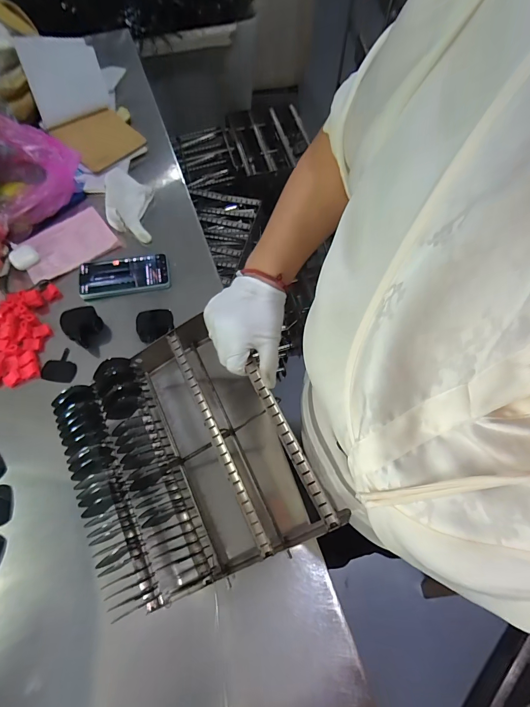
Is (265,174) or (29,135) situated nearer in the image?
(29,135)

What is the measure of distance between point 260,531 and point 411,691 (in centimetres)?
114.7

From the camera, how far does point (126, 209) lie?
719 mm

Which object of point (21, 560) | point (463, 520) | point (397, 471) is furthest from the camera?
point (21, 560)

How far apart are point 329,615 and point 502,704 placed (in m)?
0.891

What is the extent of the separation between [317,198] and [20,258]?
576 millimetres

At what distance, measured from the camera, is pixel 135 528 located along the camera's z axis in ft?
1.351

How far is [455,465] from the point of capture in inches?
8.73

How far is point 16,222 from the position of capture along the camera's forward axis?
67.3cm

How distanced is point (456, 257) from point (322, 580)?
1.400 feet

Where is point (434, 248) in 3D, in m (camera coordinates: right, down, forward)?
(0.094, -0.056, 0.208)

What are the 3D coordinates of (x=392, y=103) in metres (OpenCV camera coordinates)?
(0.075, -0.146, 0.232)

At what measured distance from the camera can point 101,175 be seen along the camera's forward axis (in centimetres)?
75.6

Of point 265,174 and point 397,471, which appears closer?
point 397,471

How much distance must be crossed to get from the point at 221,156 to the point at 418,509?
4.294 feet

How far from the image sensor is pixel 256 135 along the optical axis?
4.338 feet

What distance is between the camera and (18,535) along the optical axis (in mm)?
460

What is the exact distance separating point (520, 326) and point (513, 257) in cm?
3.5

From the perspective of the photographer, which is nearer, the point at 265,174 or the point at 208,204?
the point at 208,204

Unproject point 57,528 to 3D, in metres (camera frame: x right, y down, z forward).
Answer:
(-0.297, 0.254, 0.467)

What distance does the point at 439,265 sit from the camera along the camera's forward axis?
0.674 ft

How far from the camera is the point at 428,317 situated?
22.0cm

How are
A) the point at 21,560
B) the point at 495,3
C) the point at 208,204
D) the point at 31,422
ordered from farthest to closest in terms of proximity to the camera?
the point at 208,204 → the point at 31,422 → the point at 21,560 → the point at 495,3
